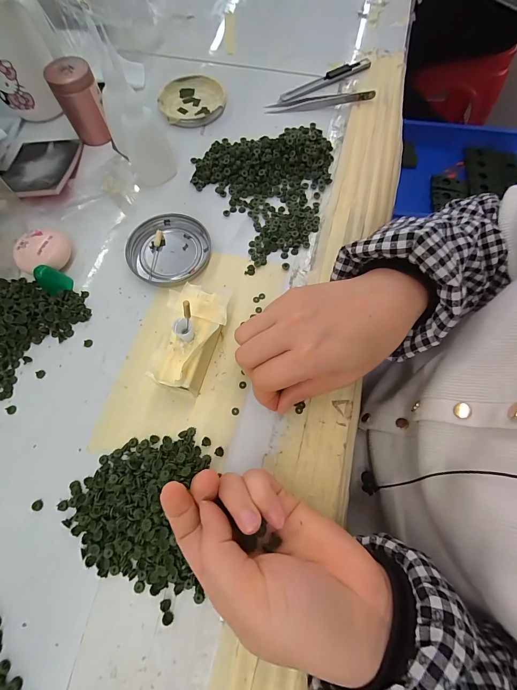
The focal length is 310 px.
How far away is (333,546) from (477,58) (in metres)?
1.353

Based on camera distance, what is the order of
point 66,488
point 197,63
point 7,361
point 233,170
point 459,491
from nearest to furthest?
point 459,491
point 66,488
point 7,361
point 233,170
point 197,63

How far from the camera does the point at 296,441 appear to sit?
239 millimetres

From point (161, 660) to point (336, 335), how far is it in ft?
0.772

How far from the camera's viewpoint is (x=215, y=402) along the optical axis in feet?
0.824

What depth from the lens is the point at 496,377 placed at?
0.208m

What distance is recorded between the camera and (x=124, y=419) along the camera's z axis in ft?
0.811

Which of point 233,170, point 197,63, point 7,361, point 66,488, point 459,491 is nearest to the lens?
point 459,491

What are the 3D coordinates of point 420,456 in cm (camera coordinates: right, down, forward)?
(12.8, 8.8, 24.2)

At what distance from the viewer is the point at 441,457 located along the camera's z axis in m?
0.222

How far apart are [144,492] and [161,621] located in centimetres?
7.9

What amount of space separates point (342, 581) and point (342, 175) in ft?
1.143

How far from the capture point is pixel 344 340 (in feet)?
0.642

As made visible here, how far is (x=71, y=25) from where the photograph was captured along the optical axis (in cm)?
35.4

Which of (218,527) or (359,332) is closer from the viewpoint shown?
(218,527)

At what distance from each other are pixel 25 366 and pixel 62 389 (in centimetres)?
4.0

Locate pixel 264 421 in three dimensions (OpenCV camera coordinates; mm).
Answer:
(4, 61, 245)

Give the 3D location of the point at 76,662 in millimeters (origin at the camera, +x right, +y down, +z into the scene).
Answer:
(-115, 200, 194)

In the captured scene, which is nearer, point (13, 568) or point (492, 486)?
point (492, 486)

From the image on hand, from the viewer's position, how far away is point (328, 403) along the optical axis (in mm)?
248

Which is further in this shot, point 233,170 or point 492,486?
point 233,170

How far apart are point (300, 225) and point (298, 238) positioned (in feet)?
0.051

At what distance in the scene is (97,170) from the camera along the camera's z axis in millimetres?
326
